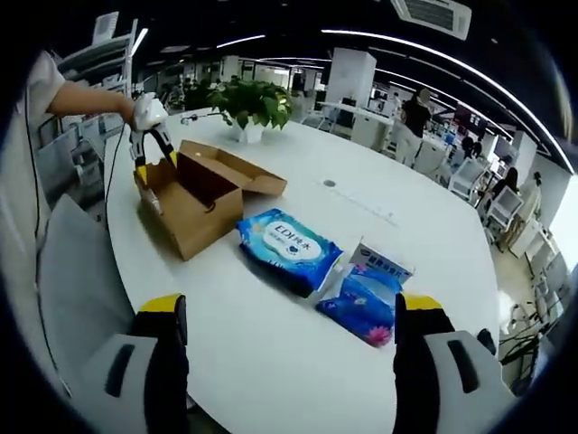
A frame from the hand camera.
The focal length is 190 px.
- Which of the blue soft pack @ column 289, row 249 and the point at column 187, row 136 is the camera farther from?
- The point at column 187, row 136.
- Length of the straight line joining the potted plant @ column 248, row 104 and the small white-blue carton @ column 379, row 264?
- Approx. 700 mm.
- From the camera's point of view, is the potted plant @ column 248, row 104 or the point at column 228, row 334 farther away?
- The potted plant @ column 248, row 104.
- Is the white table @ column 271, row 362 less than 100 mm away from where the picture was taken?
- No.
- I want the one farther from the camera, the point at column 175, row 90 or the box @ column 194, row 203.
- The point at column 175, row 90.
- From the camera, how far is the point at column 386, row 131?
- Approx. 2966 mm.
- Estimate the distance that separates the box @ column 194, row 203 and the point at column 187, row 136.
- Approx. 660 mm.
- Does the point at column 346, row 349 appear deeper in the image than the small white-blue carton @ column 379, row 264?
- No.
